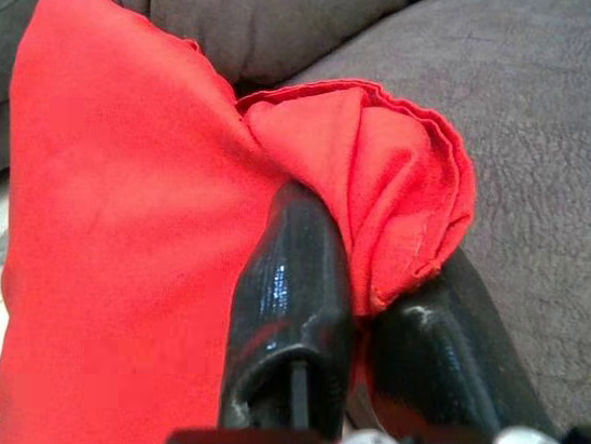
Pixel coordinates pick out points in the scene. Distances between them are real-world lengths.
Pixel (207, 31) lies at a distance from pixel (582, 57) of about 19 centimeters.
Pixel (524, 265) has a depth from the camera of 15 centimeters.
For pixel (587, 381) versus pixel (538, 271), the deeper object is pixel (538, 271).
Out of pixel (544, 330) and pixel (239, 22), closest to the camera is pixel (544, 330).
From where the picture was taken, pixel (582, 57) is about 20 centimeters away.
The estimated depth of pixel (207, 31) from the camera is 24 centimeters.
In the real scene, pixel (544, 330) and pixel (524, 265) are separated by 2 centimeters, point to point.
